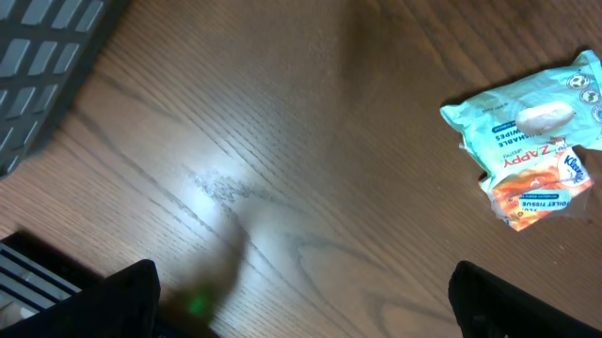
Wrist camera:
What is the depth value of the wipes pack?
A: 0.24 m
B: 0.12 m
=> A
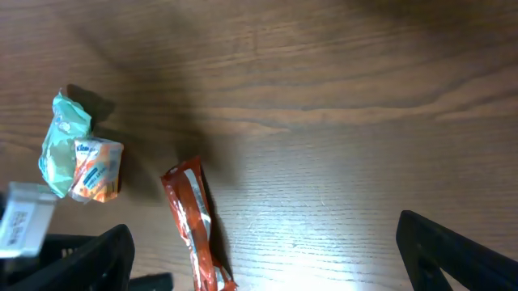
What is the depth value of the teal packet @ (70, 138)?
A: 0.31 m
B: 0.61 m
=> A
